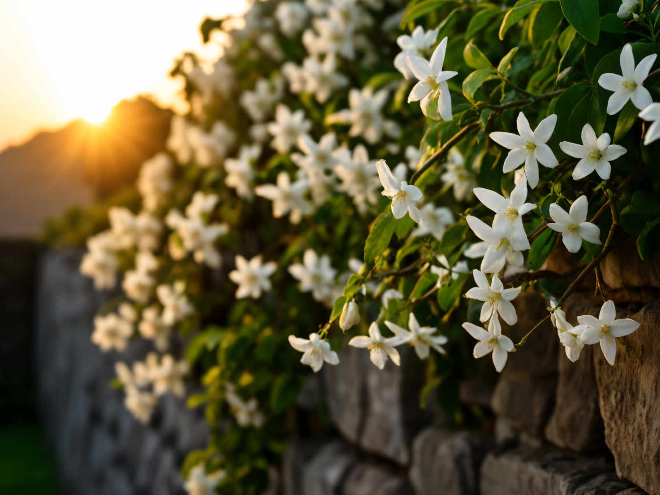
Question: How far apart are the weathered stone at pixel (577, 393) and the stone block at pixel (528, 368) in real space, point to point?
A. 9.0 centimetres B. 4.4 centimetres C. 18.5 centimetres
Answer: A.

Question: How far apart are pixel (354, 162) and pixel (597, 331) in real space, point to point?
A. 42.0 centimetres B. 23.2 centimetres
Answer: A.

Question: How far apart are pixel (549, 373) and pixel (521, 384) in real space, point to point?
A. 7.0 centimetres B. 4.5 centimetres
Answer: B.

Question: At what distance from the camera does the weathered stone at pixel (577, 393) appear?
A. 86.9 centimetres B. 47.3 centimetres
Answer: A.

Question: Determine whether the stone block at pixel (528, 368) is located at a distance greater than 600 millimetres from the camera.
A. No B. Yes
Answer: B.

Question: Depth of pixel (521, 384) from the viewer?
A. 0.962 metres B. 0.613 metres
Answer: A.

